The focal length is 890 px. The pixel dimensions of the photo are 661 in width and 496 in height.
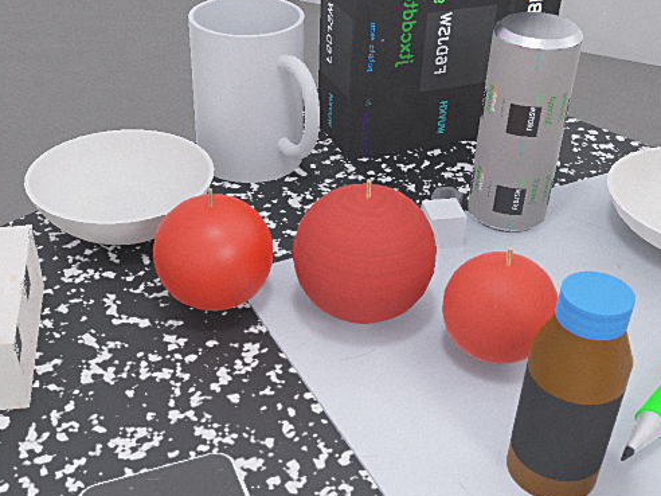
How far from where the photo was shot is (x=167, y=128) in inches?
92.29

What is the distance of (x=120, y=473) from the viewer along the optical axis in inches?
16.54

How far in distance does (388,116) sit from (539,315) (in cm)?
25.6

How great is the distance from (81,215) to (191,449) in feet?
0.741

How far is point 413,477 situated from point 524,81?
24.9 centimetres

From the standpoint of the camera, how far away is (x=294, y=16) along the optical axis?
0.635 m

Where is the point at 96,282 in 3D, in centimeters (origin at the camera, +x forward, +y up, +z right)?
(54.3, -2.1, -14.4)

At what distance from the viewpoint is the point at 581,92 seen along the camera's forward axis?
2604 mm

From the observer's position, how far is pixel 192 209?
495mm

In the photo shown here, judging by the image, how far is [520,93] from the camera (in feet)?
1.773

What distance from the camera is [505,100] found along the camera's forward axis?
548 millimetres

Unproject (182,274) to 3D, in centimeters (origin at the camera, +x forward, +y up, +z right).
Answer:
(48.6, -1.5, -8.1)

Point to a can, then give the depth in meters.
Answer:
(523,118), 0.549 meters

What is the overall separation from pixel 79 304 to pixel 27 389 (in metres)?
0.083

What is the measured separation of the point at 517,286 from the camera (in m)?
0.459

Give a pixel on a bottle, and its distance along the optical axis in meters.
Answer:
(573,389), 0.373 meters

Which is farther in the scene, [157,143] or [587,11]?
[587,11]
